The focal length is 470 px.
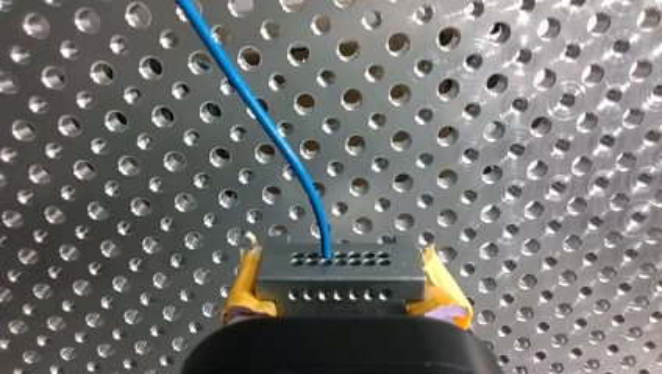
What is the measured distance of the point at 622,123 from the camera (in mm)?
205

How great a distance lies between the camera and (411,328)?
82 millimetres

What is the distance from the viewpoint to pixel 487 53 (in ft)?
0.629

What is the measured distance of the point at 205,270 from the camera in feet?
0.767

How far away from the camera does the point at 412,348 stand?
77 mm

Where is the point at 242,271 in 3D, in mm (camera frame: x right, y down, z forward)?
(-24, 19, 125)

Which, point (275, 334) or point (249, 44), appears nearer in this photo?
point (275, 334)

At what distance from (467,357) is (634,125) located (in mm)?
178

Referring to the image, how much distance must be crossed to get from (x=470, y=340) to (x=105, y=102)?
17.7 cm

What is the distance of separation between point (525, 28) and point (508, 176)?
0.208 ft

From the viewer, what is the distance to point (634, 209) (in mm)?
222

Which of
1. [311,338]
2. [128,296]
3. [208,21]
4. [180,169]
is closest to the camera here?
[311,338]

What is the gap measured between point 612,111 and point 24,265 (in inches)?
11.00

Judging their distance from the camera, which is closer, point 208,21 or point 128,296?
point 208,21

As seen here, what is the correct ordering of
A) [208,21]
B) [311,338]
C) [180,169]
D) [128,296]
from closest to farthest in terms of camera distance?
[311,338]
[208,21]
[180,169]
[128,296]

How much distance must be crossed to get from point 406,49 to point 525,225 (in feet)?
0.333

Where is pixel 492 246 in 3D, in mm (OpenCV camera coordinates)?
(79, 23, 233)

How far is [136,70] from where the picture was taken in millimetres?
192

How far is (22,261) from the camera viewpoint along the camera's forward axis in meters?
0.227

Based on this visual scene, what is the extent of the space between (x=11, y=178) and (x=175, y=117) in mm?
81

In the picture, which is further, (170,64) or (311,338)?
(170,64)

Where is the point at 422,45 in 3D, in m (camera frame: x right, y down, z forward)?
(0.036, -0.062, 0.190)

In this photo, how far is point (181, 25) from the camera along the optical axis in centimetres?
18.5
